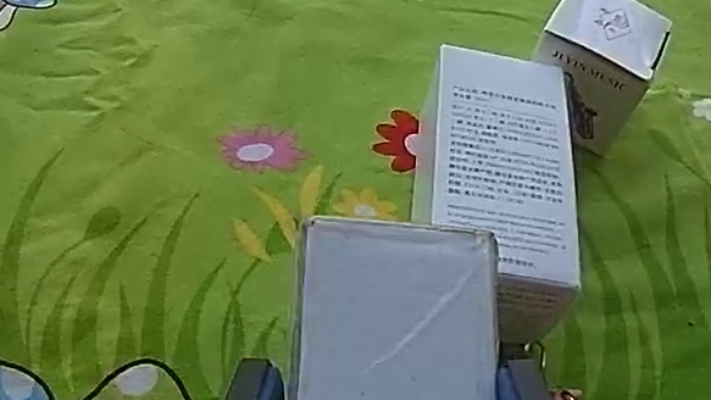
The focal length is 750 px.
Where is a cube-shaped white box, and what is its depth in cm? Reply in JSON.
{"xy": [605, 60], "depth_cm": 23.7}
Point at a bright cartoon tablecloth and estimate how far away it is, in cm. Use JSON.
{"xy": [178, 23], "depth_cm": 27.2}
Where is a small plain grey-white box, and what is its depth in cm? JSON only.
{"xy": [394, 359], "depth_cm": 11.7}
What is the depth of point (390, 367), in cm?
11.6
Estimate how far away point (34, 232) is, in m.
0.212
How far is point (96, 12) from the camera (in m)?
0.270
